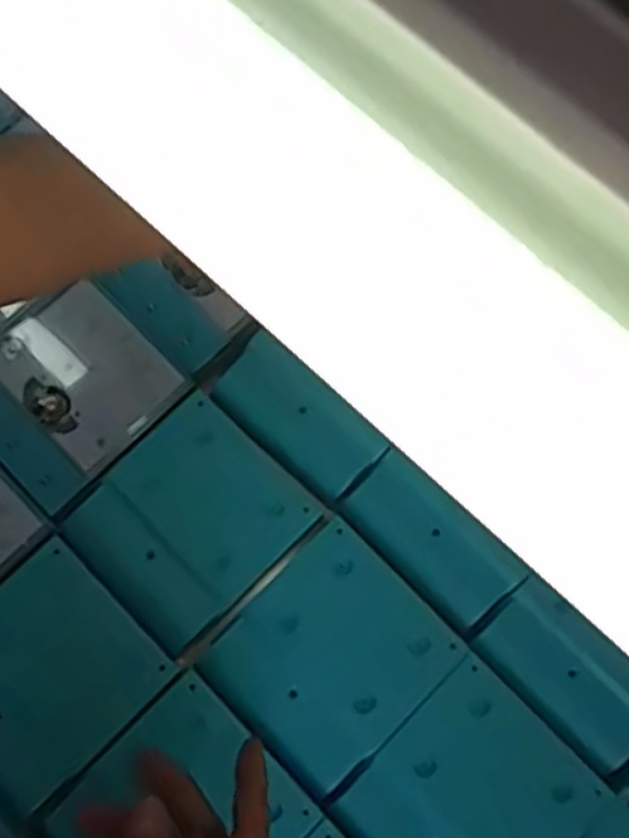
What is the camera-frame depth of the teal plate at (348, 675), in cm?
48.7
